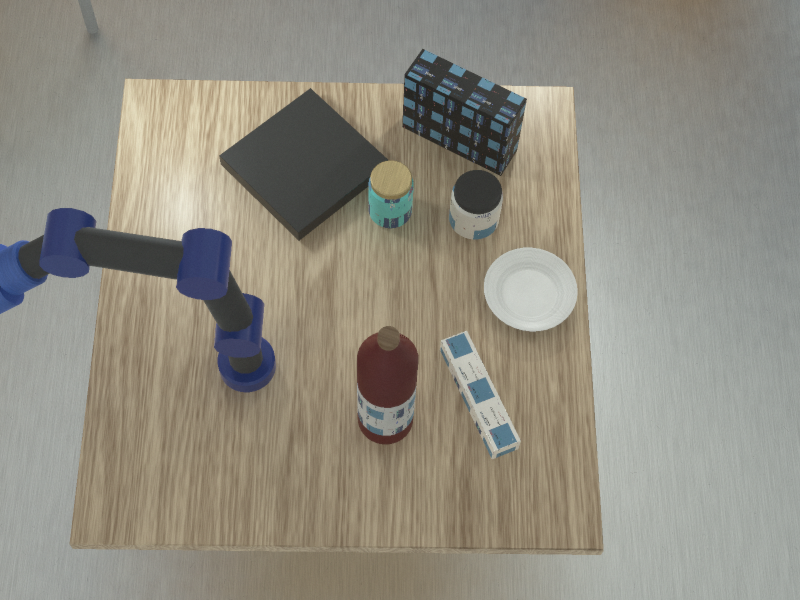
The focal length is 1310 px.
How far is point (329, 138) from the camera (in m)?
2.26
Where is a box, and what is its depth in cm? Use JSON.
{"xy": [479, 395], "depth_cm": 204.9}
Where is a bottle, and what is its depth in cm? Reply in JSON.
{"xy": [386, 385], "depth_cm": 183.9}
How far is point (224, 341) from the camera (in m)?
1.92
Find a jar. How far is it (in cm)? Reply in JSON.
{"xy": [476, 204], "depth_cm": 213.3}
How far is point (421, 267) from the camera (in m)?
2.19
